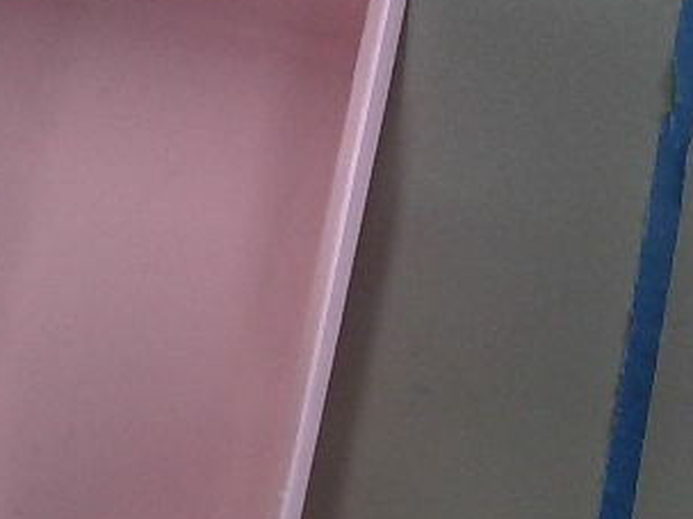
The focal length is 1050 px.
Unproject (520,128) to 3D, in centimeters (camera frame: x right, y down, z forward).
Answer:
(5.3, -4.0, 32.0)

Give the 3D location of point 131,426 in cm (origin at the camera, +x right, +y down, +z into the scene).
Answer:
(-6.5, 5.1, 32.6)

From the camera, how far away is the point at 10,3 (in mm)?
338

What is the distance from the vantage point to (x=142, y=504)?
0.32 m

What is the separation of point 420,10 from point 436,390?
0.383 feet

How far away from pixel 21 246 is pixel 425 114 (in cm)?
13.0

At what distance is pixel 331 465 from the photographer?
319mm

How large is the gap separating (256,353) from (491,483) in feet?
0.27

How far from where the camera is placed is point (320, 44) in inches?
12.87

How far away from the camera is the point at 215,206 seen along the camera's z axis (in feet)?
1.07

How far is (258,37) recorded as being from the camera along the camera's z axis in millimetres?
329

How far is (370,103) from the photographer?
227 mm

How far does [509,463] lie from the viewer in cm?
31.4

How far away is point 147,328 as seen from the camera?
1.075 ft

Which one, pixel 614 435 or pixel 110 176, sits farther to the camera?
pixel 110 176

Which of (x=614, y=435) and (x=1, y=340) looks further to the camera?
(x=1, y=340)

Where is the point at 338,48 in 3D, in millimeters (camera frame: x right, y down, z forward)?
(-2, -64, 326)

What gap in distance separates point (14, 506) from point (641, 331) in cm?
19.8

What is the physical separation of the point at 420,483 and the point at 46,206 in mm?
142

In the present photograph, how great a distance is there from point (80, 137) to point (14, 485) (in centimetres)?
10.8
